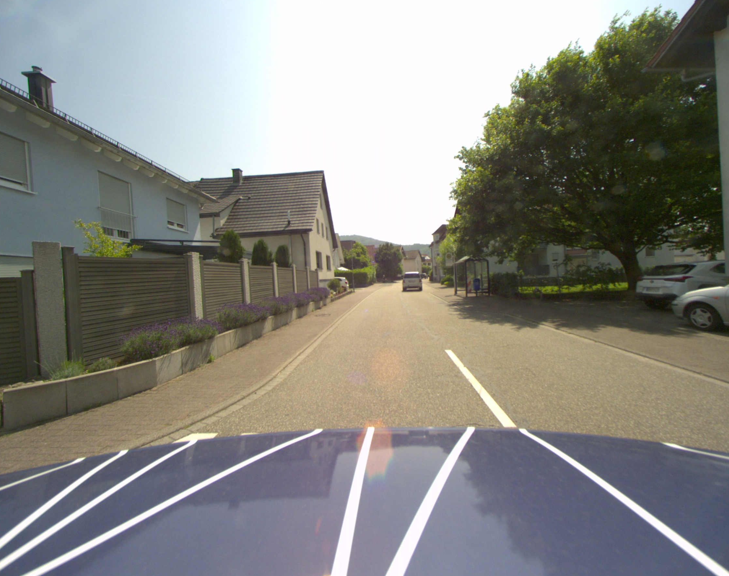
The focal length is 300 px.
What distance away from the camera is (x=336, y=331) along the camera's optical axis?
9.35 m

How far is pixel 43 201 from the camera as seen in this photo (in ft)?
26.2

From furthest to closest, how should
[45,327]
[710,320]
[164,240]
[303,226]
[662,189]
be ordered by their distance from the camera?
[303,226]
[164,240]
[662,189]
[710,320]
[45,327]

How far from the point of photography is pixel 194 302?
6.34 m

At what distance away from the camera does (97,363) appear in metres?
4.63

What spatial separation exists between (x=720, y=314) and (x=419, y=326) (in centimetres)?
656

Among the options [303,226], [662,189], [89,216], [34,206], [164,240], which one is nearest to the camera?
[34,206]

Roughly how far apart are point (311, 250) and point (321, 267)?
3.41 meters

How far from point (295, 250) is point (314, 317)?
7495 mm

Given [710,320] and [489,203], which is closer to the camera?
[710,320]

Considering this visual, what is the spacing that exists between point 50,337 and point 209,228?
53.4ft

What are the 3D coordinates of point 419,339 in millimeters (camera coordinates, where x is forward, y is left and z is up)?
(7638, -1431, -1330)

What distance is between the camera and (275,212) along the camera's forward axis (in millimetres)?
19757

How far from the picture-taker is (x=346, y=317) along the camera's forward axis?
1244 centimetres

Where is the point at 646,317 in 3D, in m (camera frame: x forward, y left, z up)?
(8.76, -8.53, -0.89)

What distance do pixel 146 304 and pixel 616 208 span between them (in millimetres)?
16354

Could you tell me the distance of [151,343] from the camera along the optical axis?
4.70 meters

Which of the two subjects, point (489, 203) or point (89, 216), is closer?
point (89, 216)

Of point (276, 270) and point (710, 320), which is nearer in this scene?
point (710, 320)

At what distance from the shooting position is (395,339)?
7.77m

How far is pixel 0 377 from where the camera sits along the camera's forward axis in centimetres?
397

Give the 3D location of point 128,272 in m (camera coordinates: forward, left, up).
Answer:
(5.10, 3.99, 0.26)

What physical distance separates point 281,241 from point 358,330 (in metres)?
11.5
